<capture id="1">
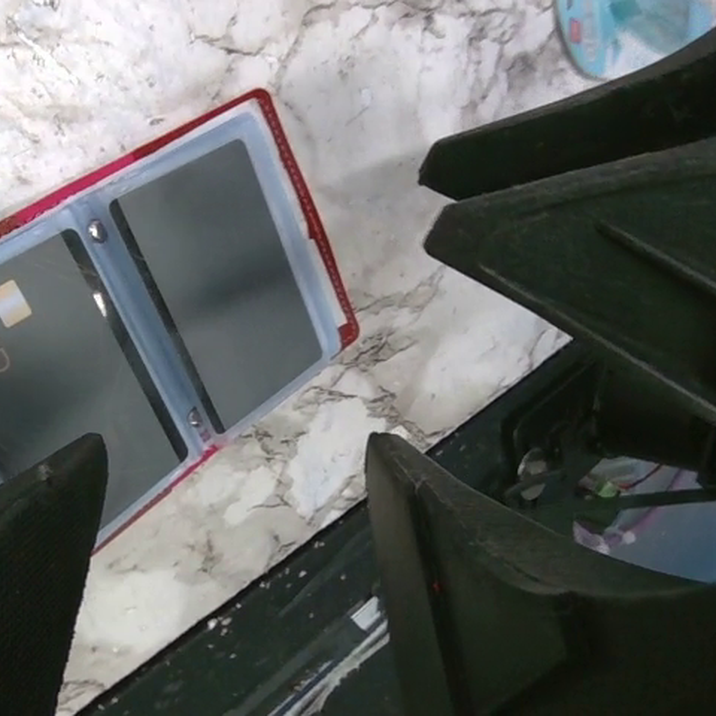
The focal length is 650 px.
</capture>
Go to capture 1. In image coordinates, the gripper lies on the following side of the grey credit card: right.
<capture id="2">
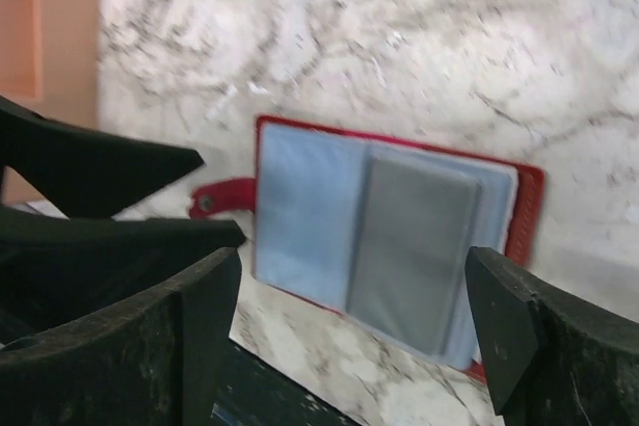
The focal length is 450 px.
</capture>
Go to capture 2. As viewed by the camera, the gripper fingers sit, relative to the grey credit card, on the left.
